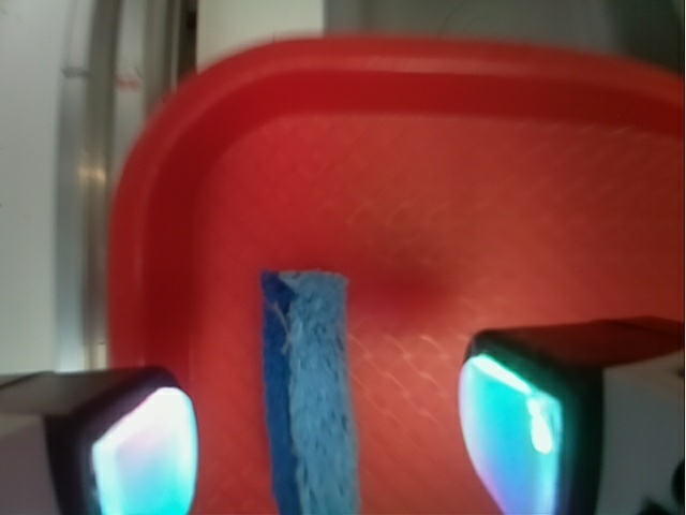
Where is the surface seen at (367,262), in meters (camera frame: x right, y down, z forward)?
(0.014, 0.000, 0.120)

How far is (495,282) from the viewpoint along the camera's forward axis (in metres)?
0.121

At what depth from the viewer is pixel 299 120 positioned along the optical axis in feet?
0.394

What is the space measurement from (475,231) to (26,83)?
0.176 m

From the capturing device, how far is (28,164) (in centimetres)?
12.1

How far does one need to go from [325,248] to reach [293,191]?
0.022m

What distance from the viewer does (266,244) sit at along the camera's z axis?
11.9 centimetres

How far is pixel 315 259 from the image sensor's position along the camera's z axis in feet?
0.391

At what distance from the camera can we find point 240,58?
0.103 m

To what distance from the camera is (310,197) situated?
120 millimetres

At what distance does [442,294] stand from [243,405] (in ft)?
0.251

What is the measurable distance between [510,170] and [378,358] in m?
0.080

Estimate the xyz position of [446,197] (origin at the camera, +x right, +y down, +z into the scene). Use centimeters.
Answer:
(4.1, -2.2, 12.1)

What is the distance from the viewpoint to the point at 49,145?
121 millimetres

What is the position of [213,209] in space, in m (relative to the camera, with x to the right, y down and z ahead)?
(-0.038, -0.018, 0.119)

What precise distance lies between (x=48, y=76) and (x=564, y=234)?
198 millimetres

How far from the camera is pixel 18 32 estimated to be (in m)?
0.121

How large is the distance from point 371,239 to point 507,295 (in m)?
0.051
